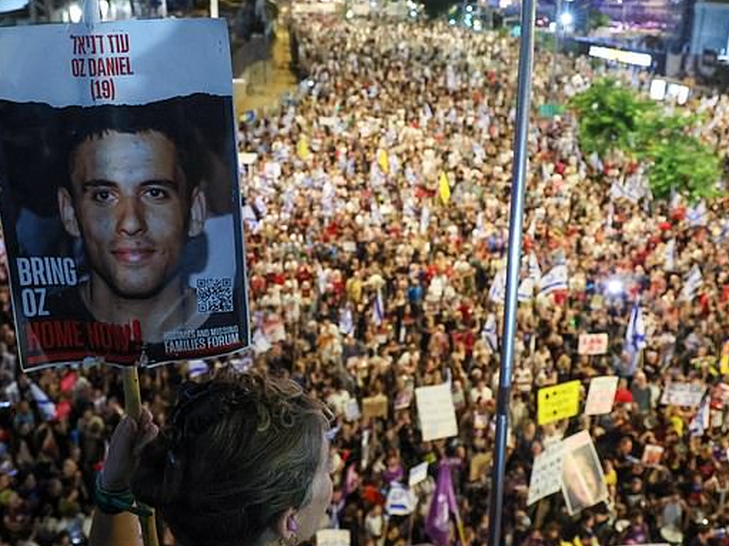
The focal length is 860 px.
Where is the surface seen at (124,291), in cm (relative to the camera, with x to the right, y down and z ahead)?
(-65, 5, 232)

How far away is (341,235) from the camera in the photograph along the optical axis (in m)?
10.9

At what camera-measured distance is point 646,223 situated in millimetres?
12032

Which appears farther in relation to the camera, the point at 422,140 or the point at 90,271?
the point at 422,140

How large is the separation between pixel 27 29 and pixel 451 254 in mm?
8776

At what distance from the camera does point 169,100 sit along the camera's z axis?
2209 mm

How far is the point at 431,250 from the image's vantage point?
35.7ft

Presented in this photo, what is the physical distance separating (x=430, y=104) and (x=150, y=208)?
18.2 meters

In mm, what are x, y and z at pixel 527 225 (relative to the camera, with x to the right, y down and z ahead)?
(2236, -648, 11824)

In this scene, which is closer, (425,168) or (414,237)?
(414,237)

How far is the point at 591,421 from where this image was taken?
22.2 feet

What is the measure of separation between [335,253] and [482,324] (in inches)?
94.4

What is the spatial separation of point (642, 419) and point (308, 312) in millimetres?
3523

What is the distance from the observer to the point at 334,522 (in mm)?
5621

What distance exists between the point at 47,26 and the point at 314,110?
16872mm

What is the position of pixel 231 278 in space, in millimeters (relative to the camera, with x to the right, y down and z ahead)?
(-365, 16, 2355)

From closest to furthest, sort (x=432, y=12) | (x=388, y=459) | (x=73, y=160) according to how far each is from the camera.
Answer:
(x=73, y=160) < (x=388, y=459) < (x=432, y=12)

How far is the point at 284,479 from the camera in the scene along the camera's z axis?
1.20 meters

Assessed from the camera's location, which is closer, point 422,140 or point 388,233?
point 388,233

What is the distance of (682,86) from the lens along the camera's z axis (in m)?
19.1

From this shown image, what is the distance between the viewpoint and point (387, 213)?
39.1 feet

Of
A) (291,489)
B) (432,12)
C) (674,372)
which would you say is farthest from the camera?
(432,12)

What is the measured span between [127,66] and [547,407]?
448 centimetres
